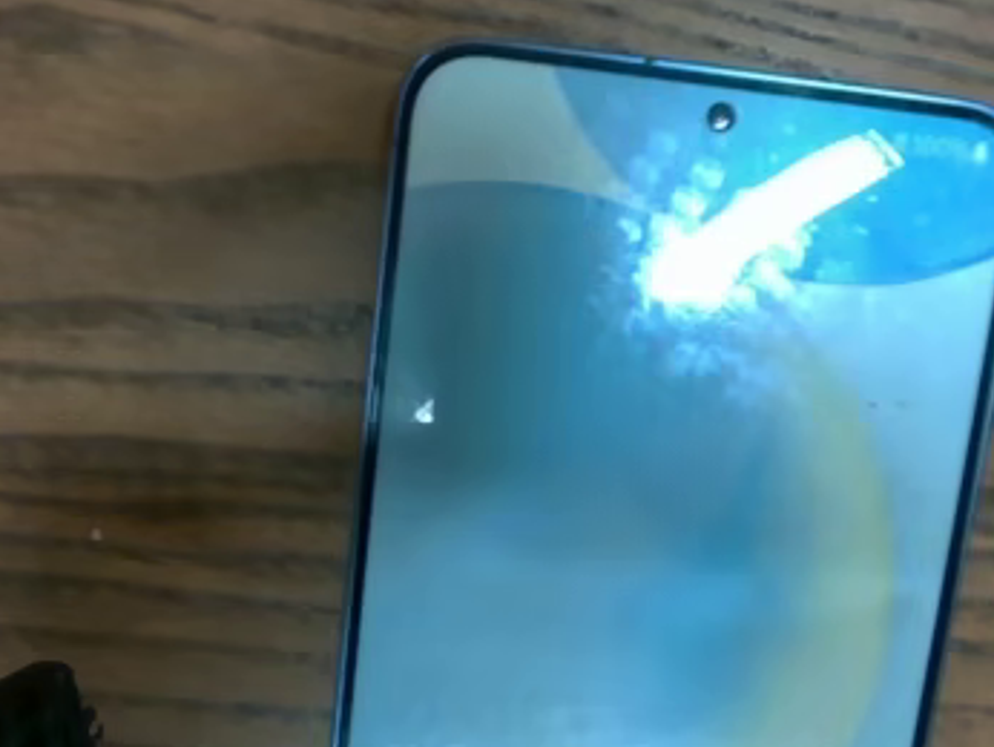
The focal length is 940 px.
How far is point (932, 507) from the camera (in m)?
0.114
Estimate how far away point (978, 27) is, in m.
0.116
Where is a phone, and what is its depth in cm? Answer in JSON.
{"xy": [705, 245], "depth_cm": 11.0}
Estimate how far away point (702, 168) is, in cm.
10.8
